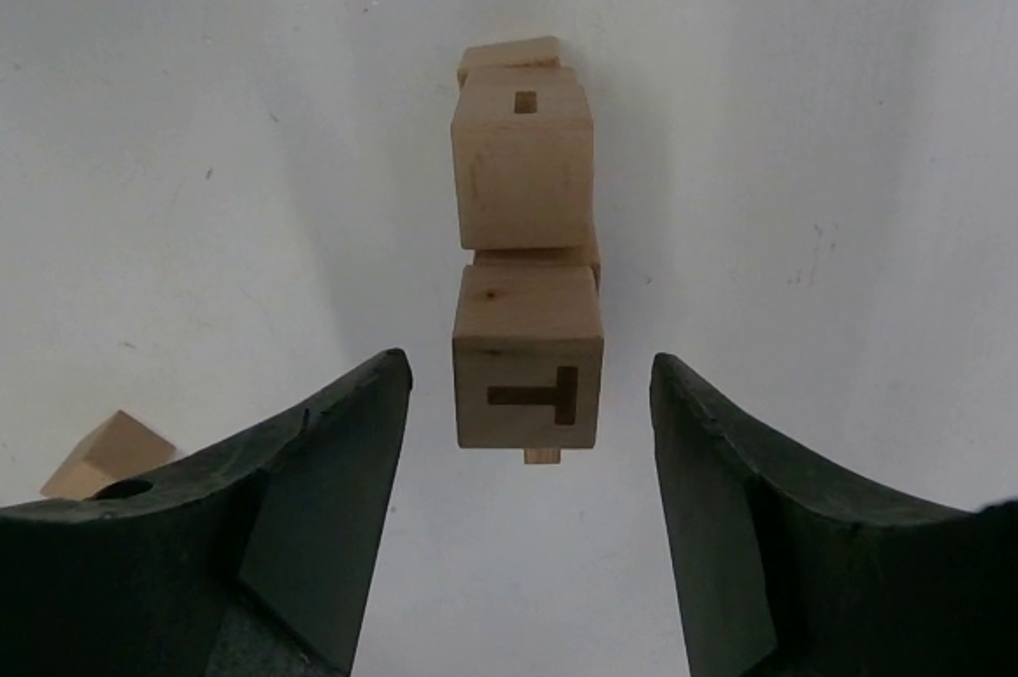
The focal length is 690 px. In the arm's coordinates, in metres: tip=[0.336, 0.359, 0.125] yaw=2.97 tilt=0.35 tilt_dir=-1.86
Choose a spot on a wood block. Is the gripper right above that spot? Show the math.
Wood block: pixel (528, 335)
Spot straight below the gripper: (527, 364)
Error right in the image: about 0.001 m
Error up in the image: about 0.012 m
Image right, in the arm's axes = (cos(yaw), sin(yaw)) = (cos(2.97), sin(2.97)) = (-0.985, 0.171)
Image up, in the arm's axes = (-sin(yaw), cos(yaw)) = (-0.171, -0.985)
Move = error right * image right + error up * image up = 0.001 * (-0.985, 0.171) + 0.012 * (-0.171, -0.985) = (-0.003, -0.012) m
Target = tip + move = (0.336, 0.359) + (-0.003, -0.012) = (0.333, 0.347) m
Distance to move = sqrt((-0.003)^2 + (-0.012)^2) = 0.012 m
Lined up (within 0.02 m)? 0.012 < 0.02, so yes
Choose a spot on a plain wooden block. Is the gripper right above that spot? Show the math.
Plain wooden block: pixel (585, 255)
Spot straight below the gripper: (527, 364)
Error right in the image: about 0.014 m
Error up in the image: about 0.015 m
Image right, in the arm's axes = (cos(yaw), sin(yaw)) = (cos(2.97), sin(2.97)) = (-0.985, 0.171)
Image up, in the arm's axes = (-sin(yaw), cos(yaw)) = (-0.171, -0.985)
Move = error right * image right + error up * image up = 0.014 * (-0.985, 0.171) + 0.015 * (-0.171, -0.985) = (-0.016, -0.012) m
Target = tip + move = (0.336, 0.359) + (-0.016, -0.012) = (0.320, 0.347) m
Distance to move = sqrt((-0.016)^2 + (-0.012)^2) = 0.02000 m
Lined up (within 0.02 m)? 0.02000 >= 0.02, so no
